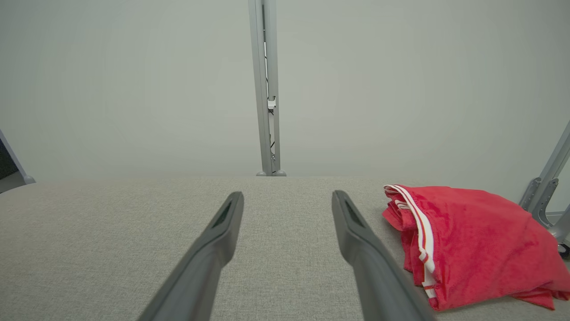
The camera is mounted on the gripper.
**Can you tell how far point (86, 251) is from the camera in cm? Answer in a sentence.**
The camera's distance to point (86, 251) comes out to 29.8 centimetres.

**Need depth of point (146, 19) from the camera. Answer in cm. Answer in a sentence.**
From where the picture was taken, point (146, 19) is about 61.0 centimetres away.

**Looking from the camera, how much further away is point (471, 148) than point (46, 277) in cm? Answer in a sentence.**
The depth offset of point (471, 148) relative to point (46, 277) is 46.2 centimetres.

**Measure how far point (214, 43) and point (471, 148) are from each other. Answer in cm. Answer in a sentence.**
Point (471, 148) lies at a distance from point (214, 43) of about 88.6 centimetres.

**How far from the camera would you say point (490, 162) is in cm? Answer in a sentence.**
The picture puts point (490, 162) at a depth of 73.9 centimetres.

